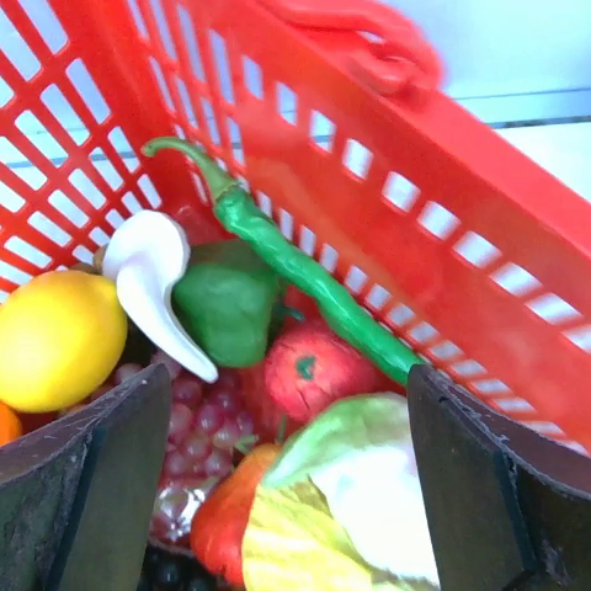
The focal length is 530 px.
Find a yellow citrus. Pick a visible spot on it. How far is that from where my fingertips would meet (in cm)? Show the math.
Where the fingertips would meet: pixel (289, 373), depth ≈ 14.9 cm
Yellow citrus: pixel (58, 326), depth ≈ 26.8 cm
Ahead = object depth - fingertip depth = 26.8 - 14.9 = 11.9 cm
Right of the fingertips ≈ -12.0 cm
Down from the fingertips ≈ -0.7 cm
Total distance = √(ahead² + right² + down²) = √(11.9² + (-12.0)² + (-0.7)²) = 16.9 cm
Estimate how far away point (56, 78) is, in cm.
21.9
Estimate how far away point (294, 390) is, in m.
0.29
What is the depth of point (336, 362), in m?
0.29
